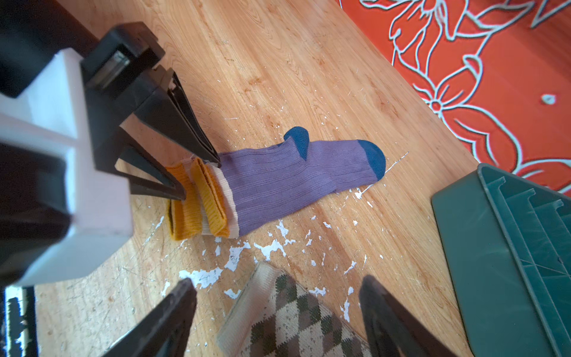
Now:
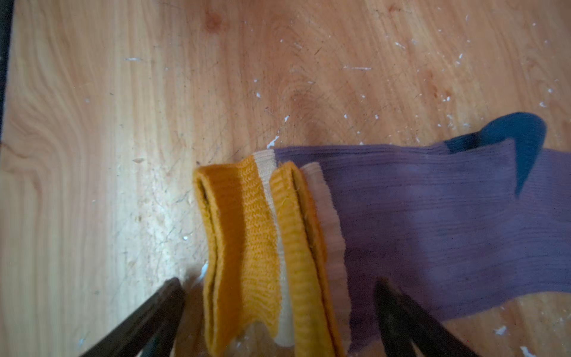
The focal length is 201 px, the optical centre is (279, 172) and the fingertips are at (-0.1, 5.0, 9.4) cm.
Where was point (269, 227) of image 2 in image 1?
[193, 189]
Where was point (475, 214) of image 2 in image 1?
[290, 170]
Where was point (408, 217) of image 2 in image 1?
[260, 176]
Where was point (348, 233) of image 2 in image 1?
[233, 187]
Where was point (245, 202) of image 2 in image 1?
[181, 180]
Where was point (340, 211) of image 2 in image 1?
[228, 178]
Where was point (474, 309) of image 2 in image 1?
[298, 209]
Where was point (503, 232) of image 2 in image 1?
[303, 175]
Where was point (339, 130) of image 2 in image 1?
[225, 147]
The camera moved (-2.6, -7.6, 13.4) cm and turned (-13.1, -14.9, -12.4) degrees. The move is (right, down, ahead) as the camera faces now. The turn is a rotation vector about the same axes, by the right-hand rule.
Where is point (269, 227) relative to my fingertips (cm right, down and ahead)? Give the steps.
Same point in image 1: (193, 189)
Lens distortion: small
Without the rotation = (193, 189) rotated by (13.1, 14.9, 12.4) degrees = (252, 131)
Disparity in y = 131 - 227 = -96 px
Pixels from centre = 131 - 172 = -41 px
Depth = (focal length × move down - pixels from centre × move ahead) / disparity = (201 × (-7.6) - (-41) × 13.4) / (-96) = (-1527.6 - (-549.4)) / (-96) = -978.2 / (-96) = 10.2 cm
Right of the camera ≈ -0.5 cm
Down from the camera ≈ 2.6 cm
Offset = (right, down, depth) - fingertips = (-0.5, 2.6, 10.2) - (-0.1, 5.0, 9.4) = (-0.4, -2.4, 0.8) cm
If I closed now, would that point be between the fingertips? no
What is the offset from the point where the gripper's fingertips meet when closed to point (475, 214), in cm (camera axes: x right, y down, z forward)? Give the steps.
Same point in image 1: (290, 170)
Lens distortion: small
Without the rotation = (290, 170) rotated by (13.1, 14.9, 12.4) degrees = (351, 131)
Disparity in x = 351 - 475 = -124 px
Pixels from centre = 351 - 279 = 72 px
Depth = (focal length × move right - pixels from centre × move ahead) / disparity = (201 × (-2.6) - 72 × 13.4) / (-124) = (-522.6 - 964.8) / (-124) = -1487.4 / (-124) = 12.0 cm
Right of the camera ≈ 11.8 cm
Down from the camera ≈ 2.3 cm
Offset = (right, down, depth) - fingertips = (11.8, 2.3, 12.0) - (-0.1, 5.0, 9.4) = (11.9, -2.7, 2.6) cm
If I closed now, would that point be between the fingertips? no
